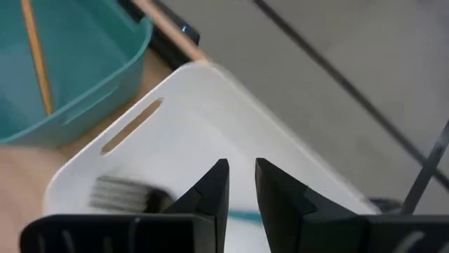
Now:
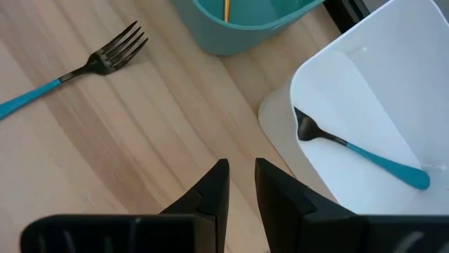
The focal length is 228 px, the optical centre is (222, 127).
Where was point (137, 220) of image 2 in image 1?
on the gripper
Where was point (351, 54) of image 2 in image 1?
[201, 114]
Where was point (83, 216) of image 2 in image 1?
on the gripper
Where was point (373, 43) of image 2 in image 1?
[208, 104]
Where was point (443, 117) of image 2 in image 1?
[287, 166]
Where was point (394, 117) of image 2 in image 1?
hidden
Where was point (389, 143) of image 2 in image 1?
hidden
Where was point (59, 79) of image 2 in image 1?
out of view
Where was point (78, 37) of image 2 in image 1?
out of view
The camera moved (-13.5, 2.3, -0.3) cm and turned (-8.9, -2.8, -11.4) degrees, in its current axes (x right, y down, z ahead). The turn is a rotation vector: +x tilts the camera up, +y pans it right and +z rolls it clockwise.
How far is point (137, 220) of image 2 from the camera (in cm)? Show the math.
Same point in image 1: it moves with the camera, so can't triangulate
Depth ≈ 3.5 cm
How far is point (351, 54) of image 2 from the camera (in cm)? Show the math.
Same point in image 1: (201, 114)
Lens distortion: small
Corrected for the turn = (201, 114) rotated by (8.9, 2.8, 11.4) degrees = (218, 75)
Parallax in x = 218 − 351 = -133 px
Pixels from centre = 218 − 222 = -4 px
Depth = (focal length × move right − pixels from centre × move ahead) / parallax = (228 × (-13.5) − (-4) × (-0.3)) / (-133) = (-3078 − 1.2) / (-133) = -3079.2 / (-133) = 23.2 cm
